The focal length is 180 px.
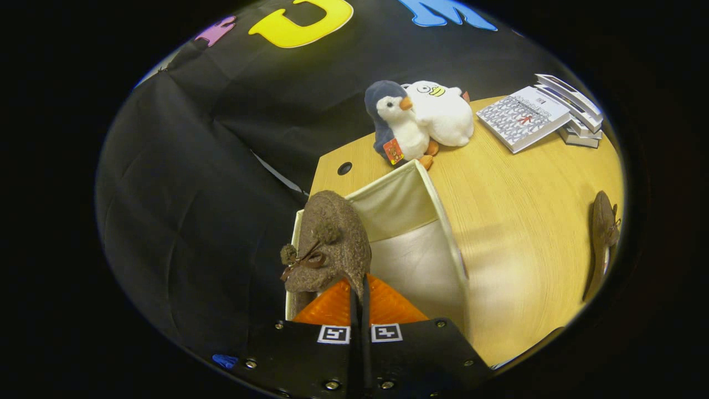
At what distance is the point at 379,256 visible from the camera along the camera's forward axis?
344 mm

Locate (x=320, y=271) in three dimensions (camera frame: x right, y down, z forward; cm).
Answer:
(-3.1, 6.0, 13.6)

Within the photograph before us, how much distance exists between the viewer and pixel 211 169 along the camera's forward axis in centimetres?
53.7

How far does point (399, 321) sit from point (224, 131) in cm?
93.3

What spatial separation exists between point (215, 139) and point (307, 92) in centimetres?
46.7

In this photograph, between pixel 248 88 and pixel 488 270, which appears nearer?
pixel 488 270

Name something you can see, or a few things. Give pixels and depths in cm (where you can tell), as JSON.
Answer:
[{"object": "open storage box", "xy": [443, 221], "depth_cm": 14.5}, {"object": "plush penguin", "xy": [396, 125], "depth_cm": 32.2}, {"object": "wooden bench", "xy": [515, 233]}, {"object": "brown fuzzy shoe", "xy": [331, 243], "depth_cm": 14.7}, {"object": "white plush duck", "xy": [443, 111], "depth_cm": 29.1}]

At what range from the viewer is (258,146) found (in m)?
0.71

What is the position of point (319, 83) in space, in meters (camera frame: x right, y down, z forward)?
(-0.128, -0.449, 0.443)

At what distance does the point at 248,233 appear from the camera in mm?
646

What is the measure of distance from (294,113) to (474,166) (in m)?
0.61

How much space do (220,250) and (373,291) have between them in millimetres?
679

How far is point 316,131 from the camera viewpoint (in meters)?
0.63

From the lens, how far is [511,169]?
263 millimetres

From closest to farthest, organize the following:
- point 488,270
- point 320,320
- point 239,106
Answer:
1. point 320,320
2. point 488,270
3. point 239,106

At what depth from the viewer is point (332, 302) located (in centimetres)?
10.2

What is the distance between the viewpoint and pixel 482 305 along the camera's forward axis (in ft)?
0.64

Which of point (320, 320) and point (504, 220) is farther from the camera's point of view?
point (504, 220)
